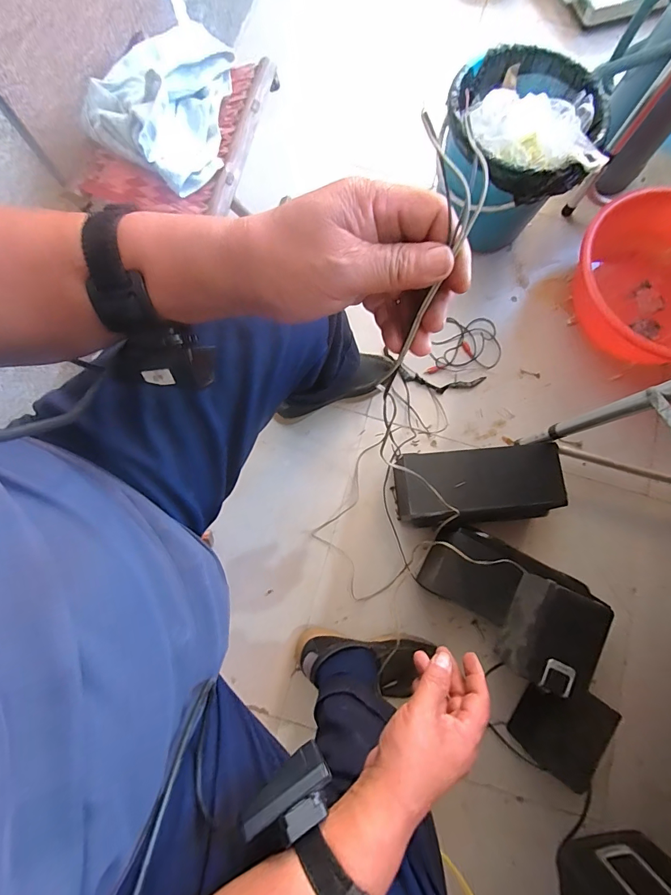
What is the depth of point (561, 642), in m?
0.55
